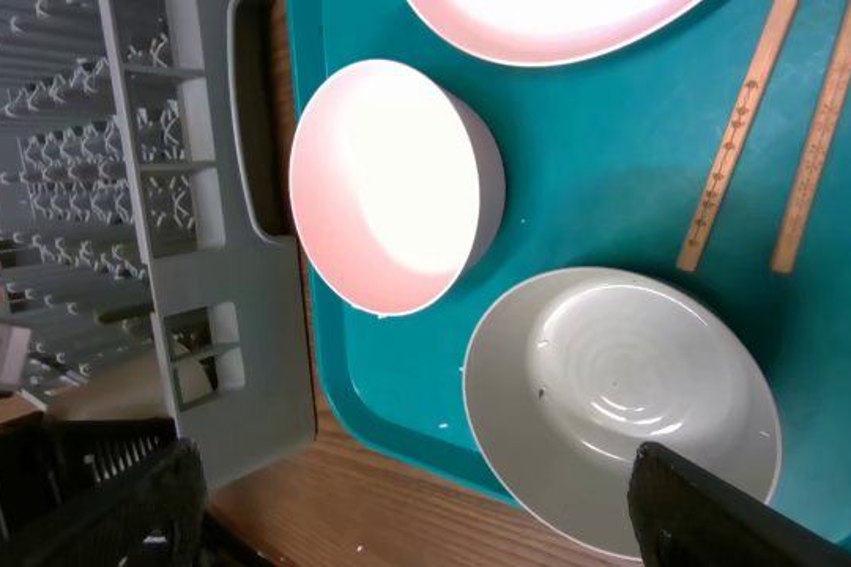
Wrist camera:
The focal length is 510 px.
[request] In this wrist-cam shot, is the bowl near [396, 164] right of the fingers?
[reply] No
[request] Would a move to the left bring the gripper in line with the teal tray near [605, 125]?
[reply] No
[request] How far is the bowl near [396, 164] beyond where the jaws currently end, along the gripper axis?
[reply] Roughly 21.1cm
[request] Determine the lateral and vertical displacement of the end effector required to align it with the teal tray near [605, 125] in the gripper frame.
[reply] Right 8.1cm, up 4.1cm
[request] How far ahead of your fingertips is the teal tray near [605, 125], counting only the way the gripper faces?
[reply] Roughly 15.5cm
